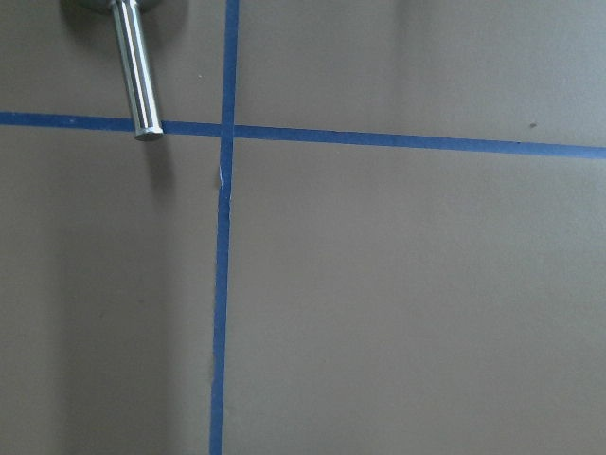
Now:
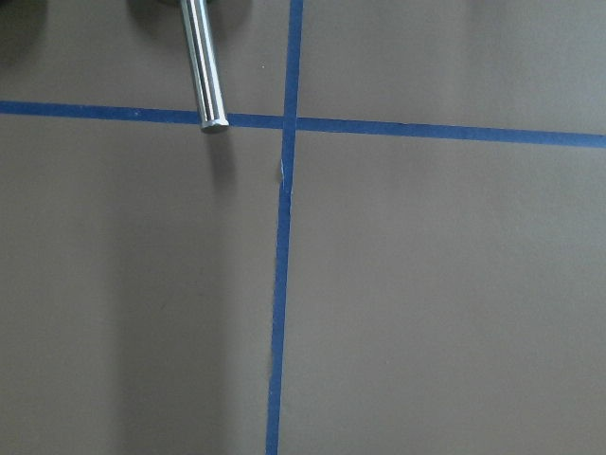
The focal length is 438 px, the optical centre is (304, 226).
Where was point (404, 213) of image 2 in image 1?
[340, 217]
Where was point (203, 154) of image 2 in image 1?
[140, 161]
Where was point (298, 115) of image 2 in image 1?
[236, 122]
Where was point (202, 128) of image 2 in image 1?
[135, 136]
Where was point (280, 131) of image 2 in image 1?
[218, 138]
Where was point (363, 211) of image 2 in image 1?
[300, 216]
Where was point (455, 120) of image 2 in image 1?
[386, 129]
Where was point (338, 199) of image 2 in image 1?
[276, 204]
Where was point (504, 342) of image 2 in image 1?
[435, 337]
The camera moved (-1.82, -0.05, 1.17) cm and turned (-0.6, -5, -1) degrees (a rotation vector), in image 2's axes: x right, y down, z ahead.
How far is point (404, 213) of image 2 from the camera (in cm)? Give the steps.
In image 1: (340, 217)
Lens distortion: small
With the camera's turn undone = (340, 217) rotated by (0.6, 5, 1) degrees = (379, 213)
Disparity in x = 379 − 404 = -25 px
Pixels from centre = 379 − 304 = 75 px
Depth = (focal length × move right − pixels from centre × move ahead) ÷ disparity = (438 × (-1.82) − 75 × 1.17) ÷ (-25) = (-797.16 − 87.75) ÷ (-25) = -884.91 ÷ (-25) = 35.4 cm
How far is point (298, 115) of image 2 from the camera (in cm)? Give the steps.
In image 1: (236, 122)
Lens distortion: small
With the camera's turn undone = (236, 122) rotated by (0.6, 5, 1) degrees = (276, 117)
Disparity in x = 276 − 298 = -22 px
Pixels from centre = 276 − 304 = -28 px
Depth = (focal length × move right − pixels from centre × move ahead) ÷ disparity = (438 × (-1.82) − (-28) × 1.17) ÷ (-22) = (-797.16 − (-32.76)) ÷ (-22) = -764.4 ÷ (-22) = 34.7 cm
